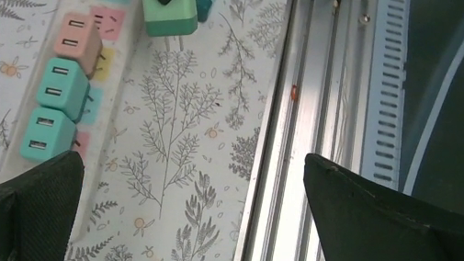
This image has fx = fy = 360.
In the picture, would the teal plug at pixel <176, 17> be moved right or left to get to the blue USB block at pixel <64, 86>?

left

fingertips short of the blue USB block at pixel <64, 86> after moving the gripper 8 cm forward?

yes

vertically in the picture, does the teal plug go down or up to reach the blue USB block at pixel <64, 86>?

down

